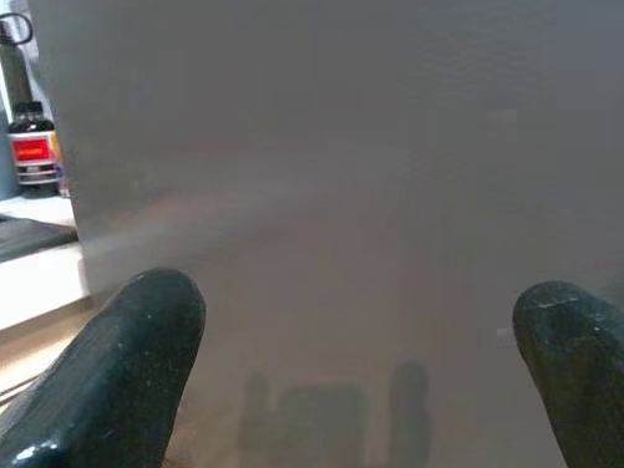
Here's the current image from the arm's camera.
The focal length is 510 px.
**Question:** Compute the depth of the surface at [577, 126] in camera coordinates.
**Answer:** 0.173 meters

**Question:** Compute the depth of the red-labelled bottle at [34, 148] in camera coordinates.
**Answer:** 0.740 meters

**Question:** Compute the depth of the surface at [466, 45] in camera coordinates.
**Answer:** 0.188 meters

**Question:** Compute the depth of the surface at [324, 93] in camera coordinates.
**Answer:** 0.229 meters

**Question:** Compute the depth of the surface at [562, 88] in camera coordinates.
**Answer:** 0.173 meters

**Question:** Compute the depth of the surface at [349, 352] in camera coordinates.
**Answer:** 0.266 meters

